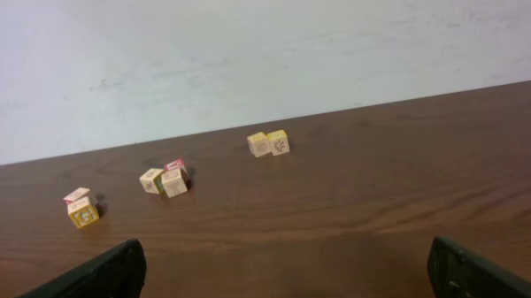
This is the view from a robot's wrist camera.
<question>Looking down the gripper's axis, how far ahead of the tips is the block at (81, 210) in cm? Digits only.</question>
<answer>27.2</answer>
<question>How much reach is still needed along the approach axis to get level with the yellow cube at (276, 136) in cm? Digits only.</question>
<answer>38.8</answer>
<question>Does the block at (81, 210) appear on the left or right relative to the tool tip?</question>
<answer>left</answer>
